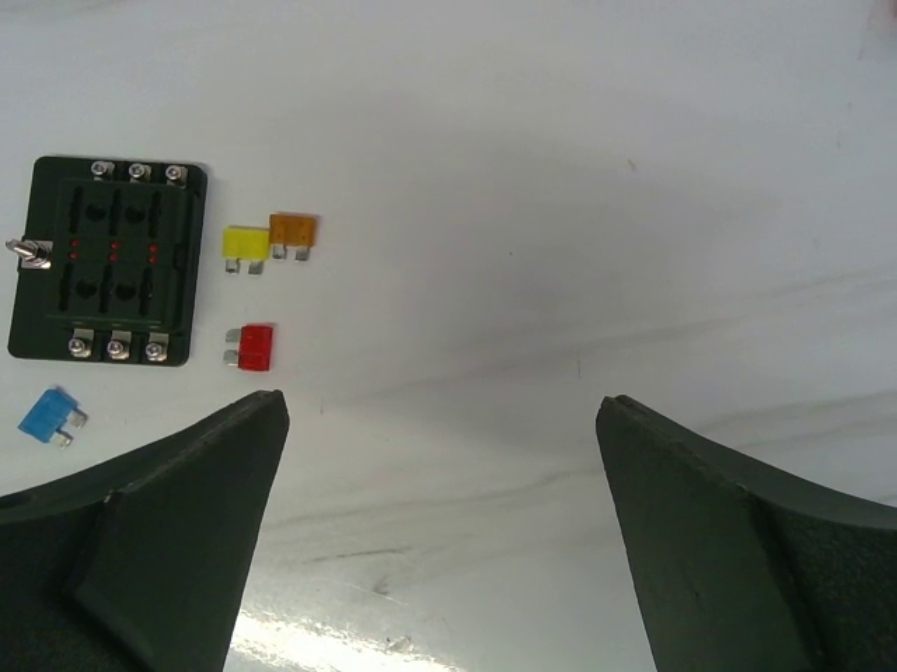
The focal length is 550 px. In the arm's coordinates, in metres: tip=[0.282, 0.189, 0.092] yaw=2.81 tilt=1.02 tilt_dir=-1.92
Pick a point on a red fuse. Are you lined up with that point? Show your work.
Red fuse: pixel (254, 339)
Spot straight below the gripper: (433, 409)
Gap right in the image: about -0.074 m
Gap up in the image: about 0.028 m
Image right, in the arm's axes = (cos(yaw), sin(yaw)) = (cos(2.81), sin(2.81)) = (-0.946, 0.326)
Image up, in the arm's axes = (-sin(yaw), cos(yaw)) = (-0.326, -0.946)
Move = gap right * image right + gap up * image up = -0.074 * (-0.946, 0.326) + 0.028 * (-0.326, -0.946) = (0.061, -0.051) m
New position = tip + move = (0.282, 0.189) + (0.061, -0.051) = (0.343, 0.138) m
Distance to move = sqrt(0.061^2 + (-0.051)^2) = 0.080 m
Lined up (within 0.02 m)? 0.080 >= 0.02, so no
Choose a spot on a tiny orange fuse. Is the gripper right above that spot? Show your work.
Tiny orange fuse: pixel (290, 230)
Spot straight below the gripper: (433, 409)
Gap right in the image: about -0.061 m
Gap up in the image: about 0.074 m
Image right, in the arm's axes = (cos(yaw), sin(yaw)) = (cos(2.81), sin(2.81)) = (-0.946, 0.326)
Image up, in the arm's axes = (-sin(yaw), cos(yaw)) = (-0.326, -0.946)
Move = gap right * image right + gap up * image up = -0.061 * (-0.946, 0.326) + 0.074 * (-0.326, -0.946) = (0.034, -0.090) m
New position = tip + move = (0.282, 0.189) + (0.034, -0.090) = (0.316, 0.099) m
Distance to move = sqrt(0.034^2 + (-0.090)^2) = 0.096 m
Lined up (within 0.02 m)? 0.096 >= 0.02, so no
